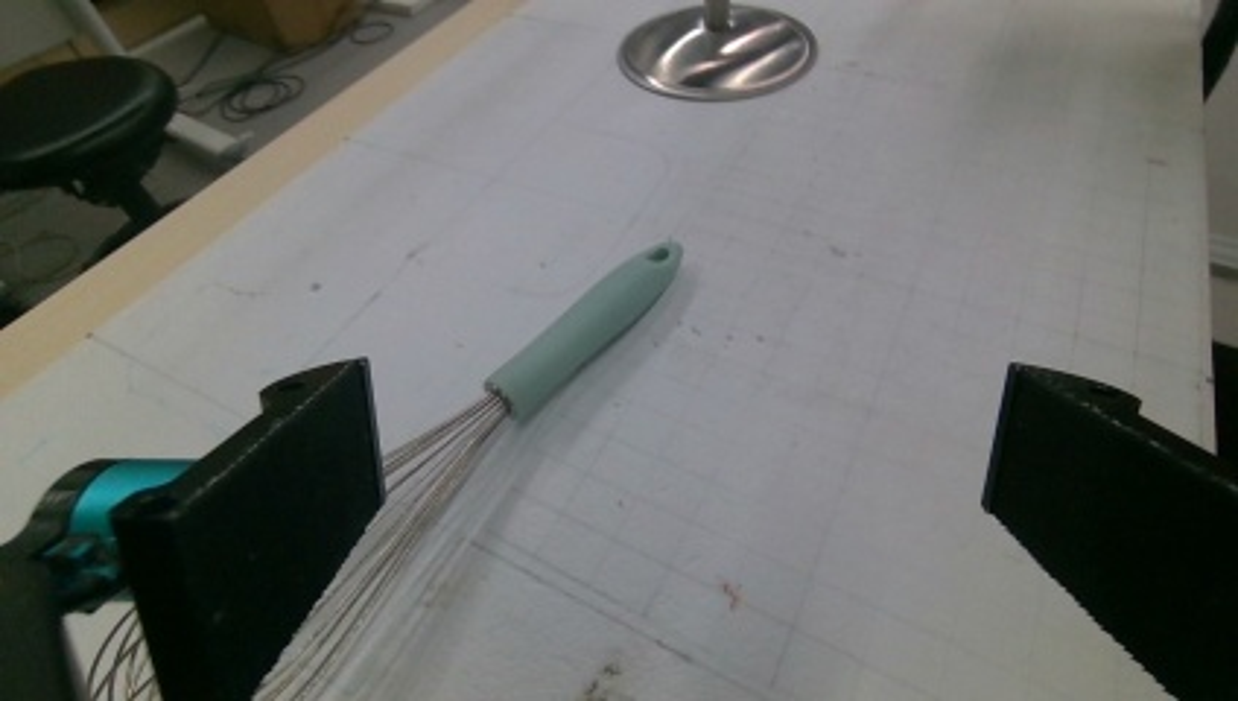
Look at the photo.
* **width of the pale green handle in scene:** 0.02m
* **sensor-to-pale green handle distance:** 0.30m
